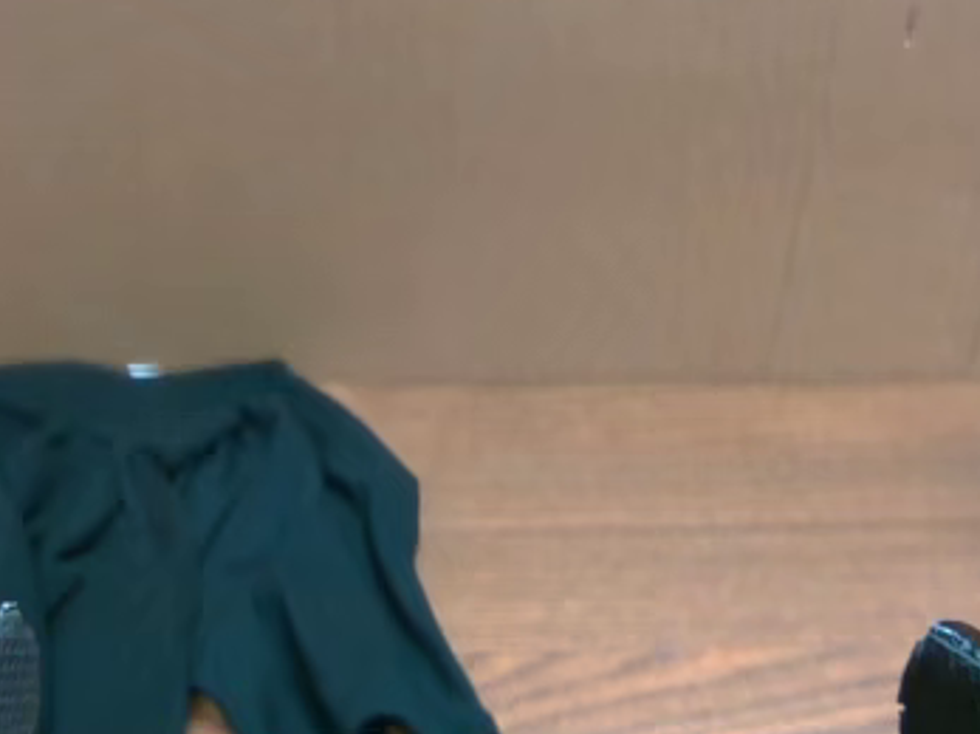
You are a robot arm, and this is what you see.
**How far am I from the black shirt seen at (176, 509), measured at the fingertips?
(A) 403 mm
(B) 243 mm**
(A)

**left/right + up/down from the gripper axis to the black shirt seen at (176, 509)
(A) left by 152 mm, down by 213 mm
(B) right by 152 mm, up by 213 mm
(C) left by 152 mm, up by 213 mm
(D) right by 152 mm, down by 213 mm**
(A)

